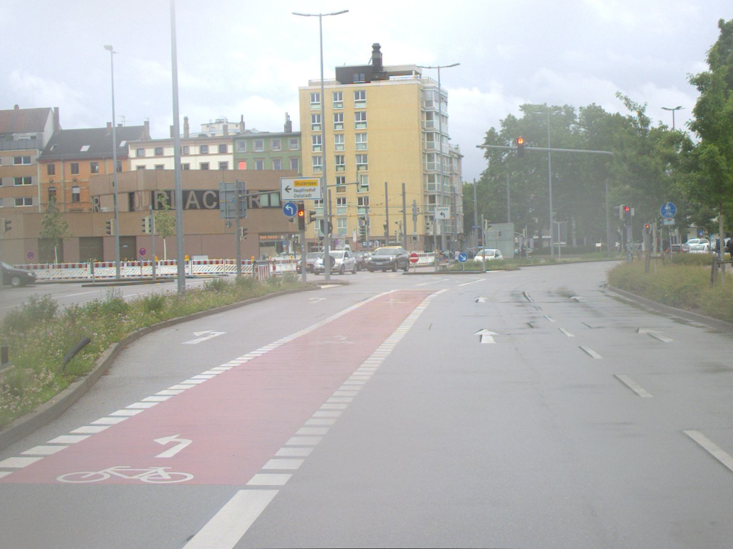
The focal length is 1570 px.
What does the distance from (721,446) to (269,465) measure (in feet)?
11.7

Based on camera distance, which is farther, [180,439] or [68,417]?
[68,417]

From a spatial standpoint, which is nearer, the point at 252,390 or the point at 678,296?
the point at 252,390

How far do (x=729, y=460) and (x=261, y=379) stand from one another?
8.42 metres

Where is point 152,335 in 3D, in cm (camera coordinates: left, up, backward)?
(384, -108, -2819)

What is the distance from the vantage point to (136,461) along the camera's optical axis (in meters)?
11.4

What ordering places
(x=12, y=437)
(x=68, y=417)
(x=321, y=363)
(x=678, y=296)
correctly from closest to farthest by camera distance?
(x=12, y=437) < (x=68, y=417) < (x=321, y=363) < (x=678, y=296)

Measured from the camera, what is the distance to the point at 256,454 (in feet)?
39.0

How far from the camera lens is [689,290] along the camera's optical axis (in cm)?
3877

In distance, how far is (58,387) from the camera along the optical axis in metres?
16.3

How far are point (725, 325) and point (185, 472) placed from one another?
22021 mm

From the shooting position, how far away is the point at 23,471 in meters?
11.0

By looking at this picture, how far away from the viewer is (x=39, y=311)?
26.3 metres

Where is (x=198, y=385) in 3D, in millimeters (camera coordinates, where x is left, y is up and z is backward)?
(1918, -1263, -17941)

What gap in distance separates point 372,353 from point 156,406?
8.32 meters

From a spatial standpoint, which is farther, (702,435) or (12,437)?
(702,435)

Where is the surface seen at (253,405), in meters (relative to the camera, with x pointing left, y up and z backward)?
(1.13, -1.30, -15.66)

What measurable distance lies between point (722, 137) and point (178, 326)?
13.1 m

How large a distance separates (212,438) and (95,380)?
192 inches

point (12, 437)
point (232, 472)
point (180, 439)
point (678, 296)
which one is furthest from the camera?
point (678, 296)

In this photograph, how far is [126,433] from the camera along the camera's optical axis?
13115 millimetres

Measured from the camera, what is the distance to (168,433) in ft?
42.8

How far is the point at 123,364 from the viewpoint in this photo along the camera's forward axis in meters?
20.8
